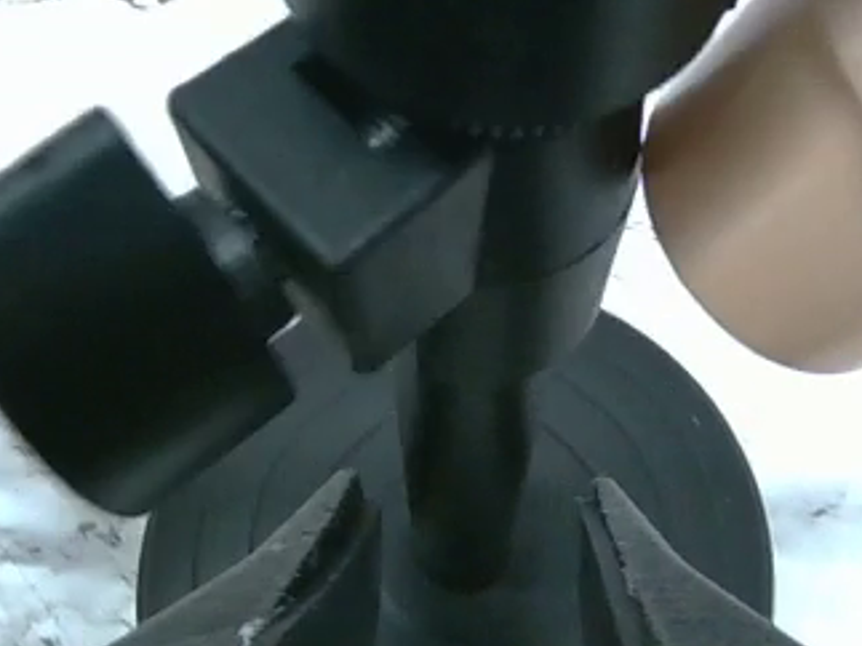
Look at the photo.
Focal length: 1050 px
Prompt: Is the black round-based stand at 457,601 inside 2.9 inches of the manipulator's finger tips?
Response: yes

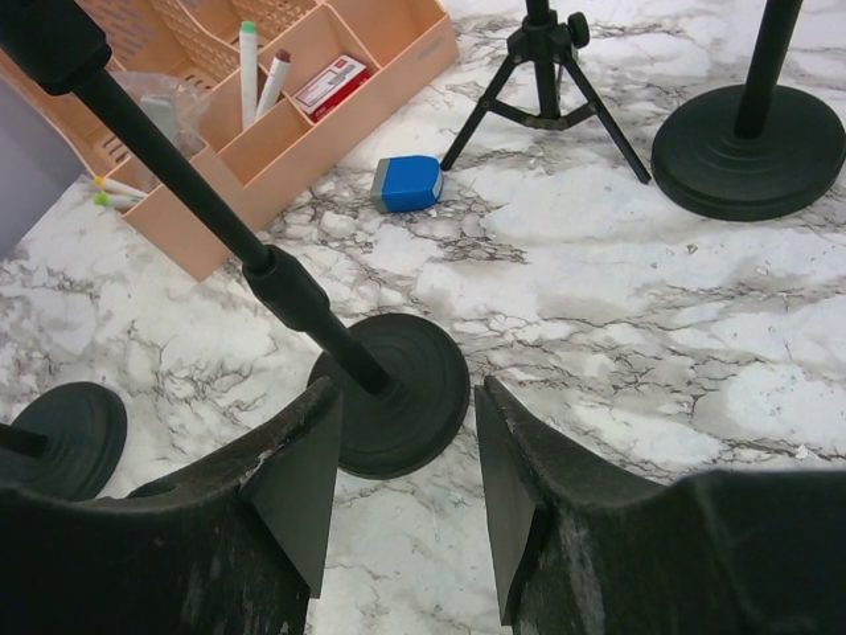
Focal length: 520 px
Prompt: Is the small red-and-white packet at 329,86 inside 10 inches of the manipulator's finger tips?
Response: no

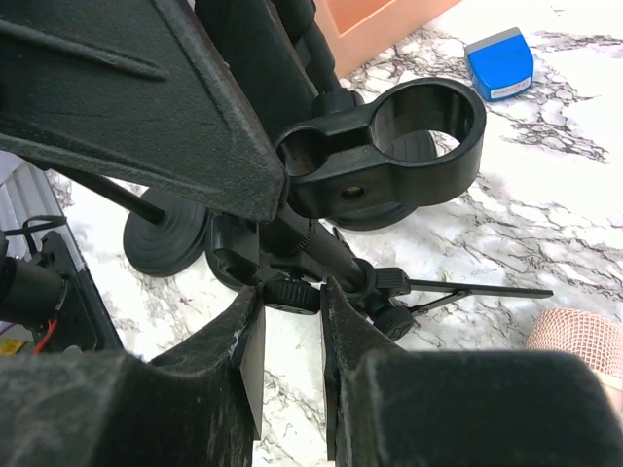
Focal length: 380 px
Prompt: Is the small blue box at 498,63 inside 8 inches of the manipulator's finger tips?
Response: no

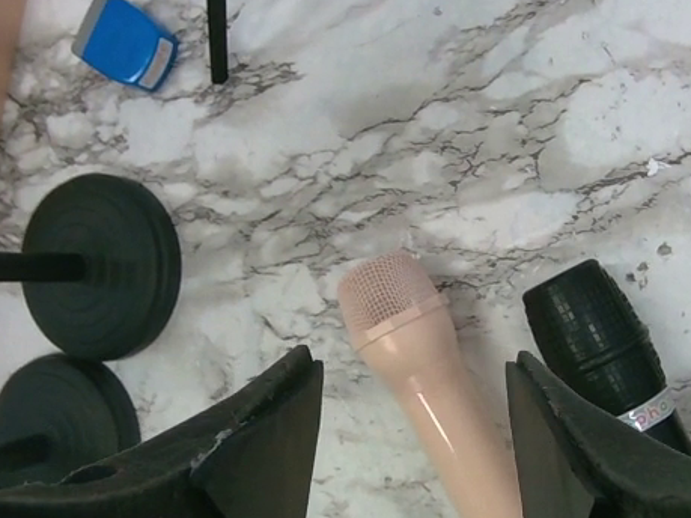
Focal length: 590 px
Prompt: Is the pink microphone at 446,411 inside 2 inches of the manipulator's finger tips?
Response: no

